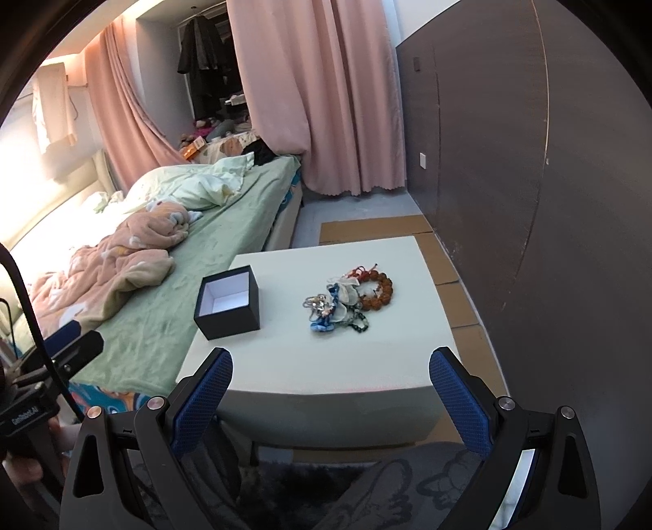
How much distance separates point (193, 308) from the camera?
481 mm

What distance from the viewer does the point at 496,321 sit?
0.73 m

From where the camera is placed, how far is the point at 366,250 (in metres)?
0.54

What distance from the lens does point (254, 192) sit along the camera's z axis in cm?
101.6

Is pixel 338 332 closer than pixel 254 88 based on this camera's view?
Yes

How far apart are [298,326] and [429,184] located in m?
1.27

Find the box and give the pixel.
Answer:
(227, 303)

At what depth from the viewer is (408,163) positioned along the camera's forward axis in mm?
1668

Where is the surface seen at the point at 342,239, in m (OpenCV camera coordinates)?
(0.077, -0.241, 1.448)

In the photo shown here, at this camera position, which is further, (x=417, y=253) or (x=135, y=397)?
(x=417, y=253)

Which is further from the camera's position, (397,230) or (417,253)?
(397,230)

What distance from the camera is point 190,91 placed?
184.2cm

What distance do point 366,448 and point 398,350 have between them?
17.29 inches

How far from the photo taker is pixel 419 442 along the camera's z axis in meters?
0.56

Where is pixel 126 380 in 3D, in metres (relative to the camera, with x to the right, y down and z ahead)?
(-0.392, 0.193, 0.337)

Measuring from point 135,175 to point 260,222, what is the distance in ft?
6.25

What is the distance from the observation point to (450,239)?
1.13 meters

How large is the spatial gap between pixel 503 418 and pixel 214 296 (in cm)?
51.9
